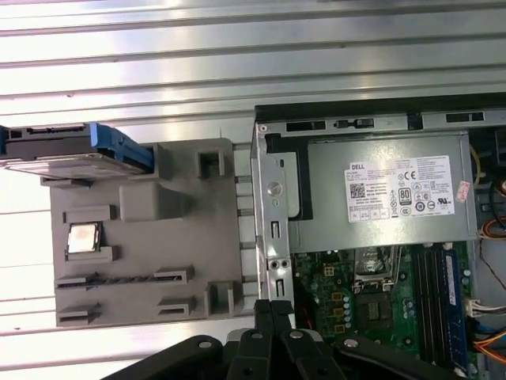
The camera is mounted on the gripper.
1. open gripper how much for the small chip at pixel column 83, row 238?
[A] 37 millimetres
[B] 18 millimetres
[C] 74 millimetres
A
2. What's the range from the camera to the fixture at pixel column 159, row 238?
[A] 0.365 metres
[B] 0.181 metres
A
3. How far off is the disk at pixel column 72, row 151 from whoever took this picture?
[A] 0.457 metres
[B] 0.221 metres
B
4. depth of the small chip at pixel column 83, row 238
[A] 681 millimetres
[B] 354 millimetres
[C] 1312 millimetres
B
